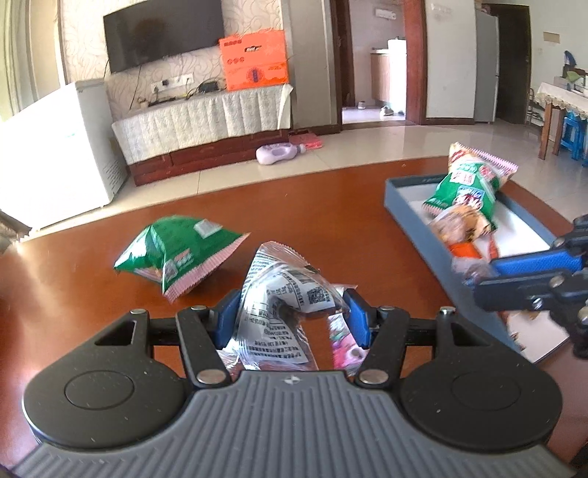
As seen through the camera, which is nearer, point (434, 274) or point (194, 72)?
point (434, 274)

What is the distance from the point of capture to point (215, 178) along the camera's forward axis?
168.6 centimetres

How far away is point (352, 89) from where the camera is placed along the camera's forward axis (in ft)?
10.822

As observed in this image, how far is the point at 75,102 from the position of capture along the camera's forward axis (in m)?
1.098

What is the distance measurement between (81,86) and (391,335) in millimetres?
1924

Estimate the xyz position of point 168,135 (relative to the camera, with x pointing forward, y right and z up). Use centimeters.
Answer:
(160.5, -82.5, 61.9)

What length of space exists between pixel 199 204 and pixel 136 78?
6.384ft

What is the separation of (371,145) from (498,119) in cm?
278.4

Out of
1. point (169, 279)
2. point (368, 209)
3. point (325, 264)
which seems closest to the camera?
point (169, 279)

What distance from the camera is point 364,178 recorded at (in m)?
0.466

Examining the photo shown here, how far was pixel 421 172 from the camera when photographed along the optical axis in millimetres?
473

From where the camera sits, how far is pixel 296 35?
1.762 metres

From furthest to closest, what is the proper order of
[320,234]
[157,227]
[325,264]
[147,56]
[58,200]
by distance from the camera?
[147,56] > [58,200] > [320,234] > [325,264] > [157,227]

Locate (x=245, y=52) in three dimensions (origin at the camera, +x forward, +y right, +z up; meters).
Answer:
(1.441, -0.307, 1.102)

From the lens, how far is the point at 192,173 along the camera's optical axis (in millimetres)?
1791

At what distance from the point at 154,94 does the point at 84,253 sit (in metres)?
1.913

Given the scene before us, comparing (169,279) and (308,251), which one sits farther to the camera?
(308,251)

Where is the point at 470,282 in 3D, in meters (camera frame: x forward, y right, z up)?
(0.122, 0.093, -0.027)

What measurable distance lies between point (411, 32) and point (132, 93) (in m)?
2.614

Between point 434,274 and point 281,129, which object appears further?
point 281,129

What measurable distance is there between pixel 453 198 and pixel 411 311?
0.557ft

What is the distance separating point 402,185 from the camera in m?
0.372

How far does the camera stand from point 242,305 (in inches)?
4.75
